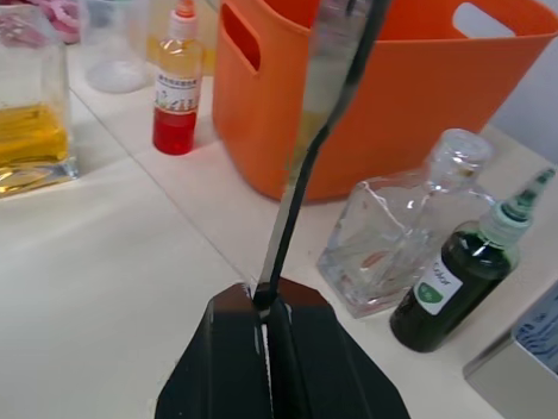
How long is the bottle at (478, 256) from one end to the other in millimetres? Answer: 133 mm.
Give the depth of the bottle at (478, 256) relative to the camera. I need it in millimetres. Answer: 261 mm.
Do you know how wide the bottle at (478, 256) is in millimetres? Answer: 38 mm.
